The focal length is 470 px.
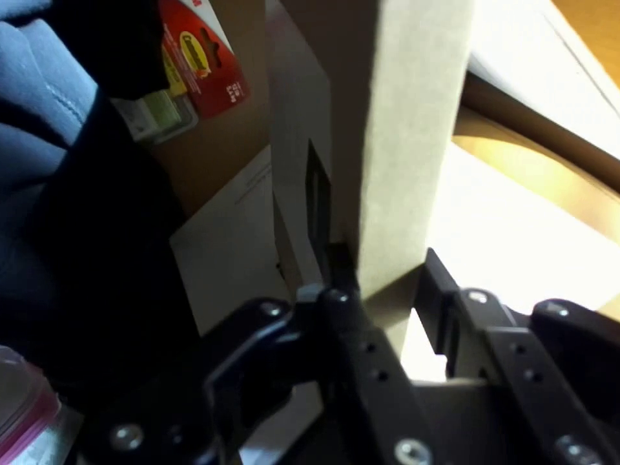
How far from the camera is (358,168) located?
130 mm

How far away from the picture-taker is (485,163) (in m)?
0.277

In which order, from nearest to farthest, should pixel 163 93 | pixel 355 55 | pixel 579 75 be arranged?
pixel 355 55
pixel 579 75
pixel 163 93

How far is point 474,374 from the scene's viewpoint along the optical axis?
0.374 feet

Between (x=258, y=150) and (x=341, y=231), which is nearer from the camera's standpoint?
(x=341, y=231)

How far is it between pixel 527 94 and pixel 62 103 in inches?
9.57

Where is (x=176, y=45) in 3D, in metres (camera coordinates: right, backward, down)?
(-0.102, -0.360, -0.143)

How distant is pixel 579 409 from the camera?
8.0cm

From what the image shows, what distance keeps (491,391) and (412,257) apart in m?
0.058

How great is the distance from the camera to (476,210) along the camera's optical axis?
26.2 cm

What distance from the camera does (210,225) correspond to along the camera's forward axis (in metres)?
0.370

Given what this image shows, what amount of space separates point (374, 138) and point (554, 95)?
0.527 feet

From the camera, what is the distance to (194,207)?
392mm

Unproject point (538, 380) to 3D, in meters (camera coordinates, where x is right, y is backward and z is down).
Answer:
(0.043, -0.090, 0.028)

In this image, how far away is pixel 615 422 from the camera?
0.110m

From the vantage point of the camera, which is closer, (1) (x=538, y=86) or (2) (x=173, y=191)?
(1) (x=538, y=86)

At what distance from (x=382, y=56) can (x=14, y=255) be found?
0.222m
